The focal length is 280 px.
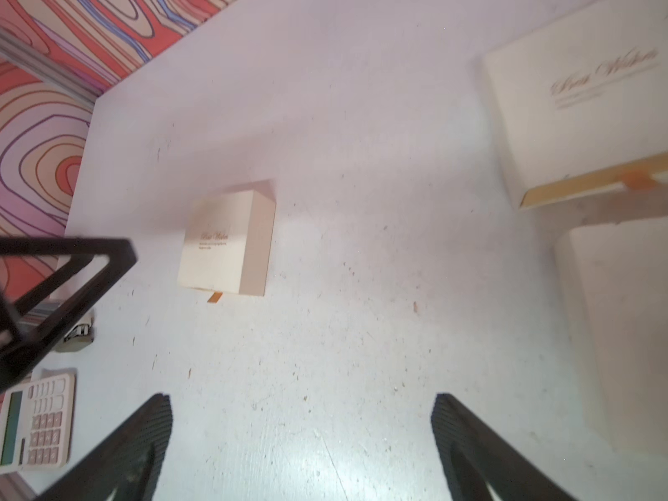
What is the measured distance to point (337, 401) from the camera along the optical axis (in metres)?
0.22

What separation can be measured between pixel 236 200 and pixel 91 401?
35.3 centimetres

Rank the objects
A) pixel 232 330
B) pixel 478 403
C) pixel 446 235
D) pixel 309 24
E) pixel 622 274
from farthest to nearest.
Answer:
pixel 309 24 > pixel 232 330 > pixel 446 235 > pixel 478 403 > pixel 622 274

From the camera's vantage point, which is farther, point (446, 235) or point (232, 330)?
point (232, 330)

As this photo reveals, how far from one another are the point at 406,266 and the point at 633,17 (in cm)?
17.3

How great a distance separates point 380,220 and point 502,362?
0.12 m

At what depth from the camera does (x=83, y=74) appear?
0.55 m

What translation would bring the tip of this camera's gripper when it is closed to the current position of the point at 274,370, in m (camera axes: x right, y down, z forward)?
(-0.045, 0.052, 0.156)

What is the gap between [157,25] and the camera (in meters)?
0.46

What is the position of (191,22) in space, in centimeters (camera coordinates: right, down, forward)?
(-24.7, -36.7, 45.6)

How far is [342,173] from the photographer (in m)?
0.27

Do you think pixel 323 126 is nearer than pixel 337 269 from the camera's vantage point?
No

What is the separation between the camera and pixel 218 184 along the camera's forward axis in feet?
1.11

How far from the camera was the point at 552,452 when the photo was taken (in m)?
0.17

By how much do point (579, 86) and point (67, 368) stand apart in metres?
0.66

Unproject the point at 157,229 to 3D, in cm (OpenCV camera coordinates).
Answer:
(-25.2, -2.8, 37.2)

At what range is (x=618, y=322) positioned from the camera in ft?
0.47

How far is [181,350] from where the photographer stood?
11.97 inches

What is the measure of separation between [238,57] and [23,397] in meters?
0.59

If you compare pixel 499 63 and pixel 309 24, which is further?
pixel 309 24

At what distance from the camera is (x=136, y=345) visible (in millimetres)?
340

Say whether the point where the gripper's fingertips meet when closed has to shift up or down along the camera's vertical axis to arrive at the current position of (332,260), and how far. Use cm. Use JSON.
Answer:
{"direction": "up", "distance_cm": 4.2}

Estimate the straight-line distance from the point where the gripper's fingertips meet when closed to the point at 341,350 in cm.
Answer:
13.8

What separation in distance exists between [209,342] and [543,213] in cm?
30.6

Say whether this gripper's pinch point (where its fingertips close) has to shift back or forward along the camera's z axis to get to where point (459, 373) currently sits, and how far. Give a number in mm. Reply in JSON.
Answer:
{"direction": "forward", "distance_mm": 100}

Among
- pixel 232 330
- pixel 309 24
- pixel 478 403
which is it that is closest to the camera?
pixel 478 403

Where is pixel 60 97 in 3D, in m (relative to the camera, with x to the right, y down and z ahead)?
(-0.598, -0.312, 0.546)
